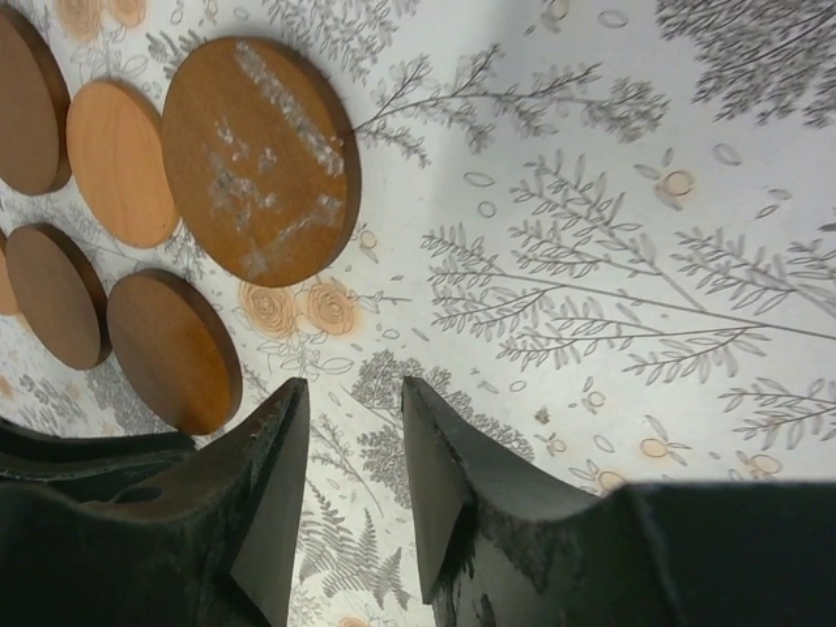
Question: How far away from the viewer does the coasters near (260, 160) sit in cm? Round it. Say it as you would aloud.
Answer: twenty-four centimetres

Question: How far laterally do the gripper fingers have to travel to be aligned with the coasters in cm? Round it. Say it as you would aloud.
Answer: four centimetres to the left

